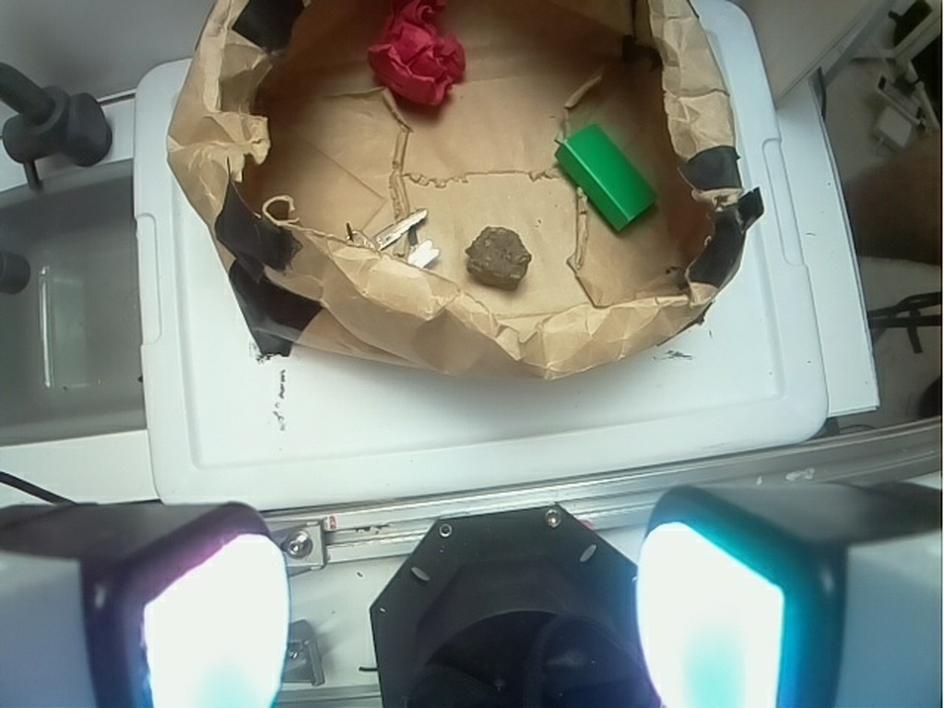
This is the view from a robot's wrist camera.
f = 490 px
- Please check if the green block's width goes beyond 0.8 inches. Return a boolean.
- True
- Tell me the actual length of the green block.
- About 2.5 inches.
